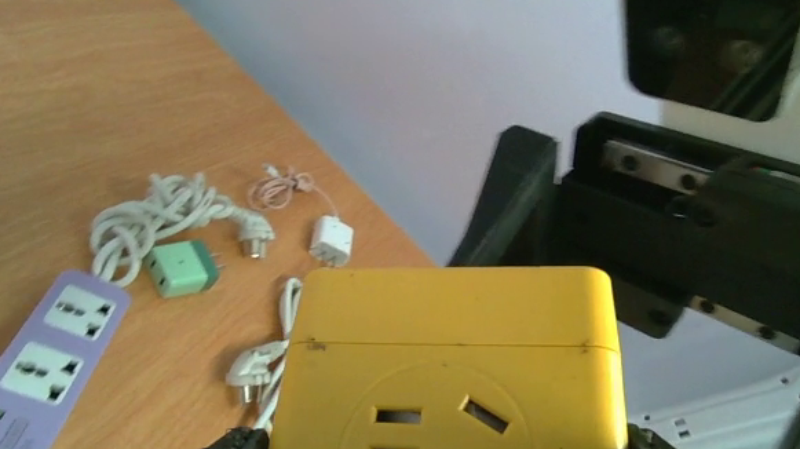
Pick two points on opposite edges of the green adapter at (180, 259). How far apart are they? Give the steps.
Physical size ≈ 4.6 cm
Opposite edges: (177, 241), (188, 294)
Size in pixels = √((188 - 177)² + (294 - 241)²) = 54 px
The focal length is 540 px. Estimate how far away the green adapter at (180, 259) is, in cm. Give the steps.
Distance from the camera = focal length × physical size / size in pixels = 540 × 4.6 / 54 = 46.0 cm
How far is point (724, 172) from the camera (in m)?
0.15
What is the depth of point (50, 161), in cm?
44.7
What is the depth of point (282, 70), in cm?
74.0
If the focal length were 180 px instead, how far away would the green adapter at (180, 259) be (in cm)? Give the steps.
Distance from the camera = focal length × physical size / size in pixels = 180 × 4.6 / 54 = 15.3 cm
